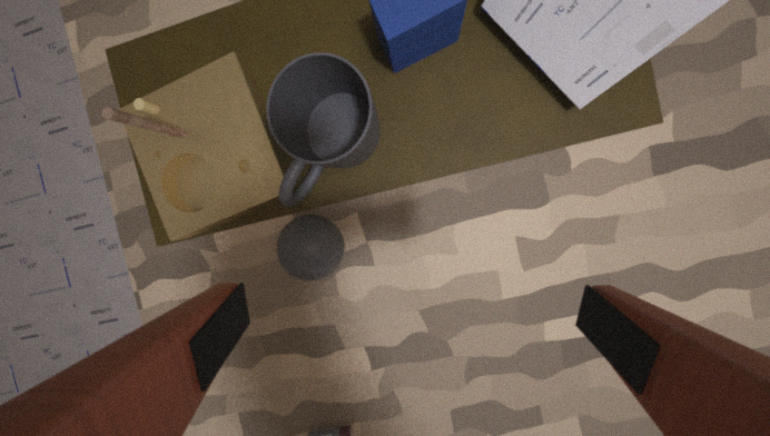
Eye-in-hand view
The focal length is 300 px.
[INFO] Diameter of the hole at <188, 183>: 54 mm
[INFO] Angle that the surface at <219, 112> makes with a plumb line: 90 degrees
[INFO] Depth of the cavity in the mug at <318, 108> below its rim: 63 mm
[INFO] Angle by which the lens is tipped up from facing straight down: 8 degrees
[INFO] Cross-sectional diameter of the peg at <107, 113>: 8 mm
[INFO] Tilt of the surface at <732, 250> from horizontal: 0 degrees
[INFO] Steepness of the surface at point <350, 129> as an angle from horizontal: 0 degrees
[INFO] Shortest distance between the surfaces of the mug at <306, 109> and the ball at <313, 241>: 10 mm
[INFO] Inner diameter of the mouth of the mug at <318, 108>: 71 mm
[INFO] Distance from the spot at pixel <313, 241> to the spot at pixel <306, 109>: 117 mm
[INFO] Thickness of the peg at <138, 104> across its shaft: 10 mm
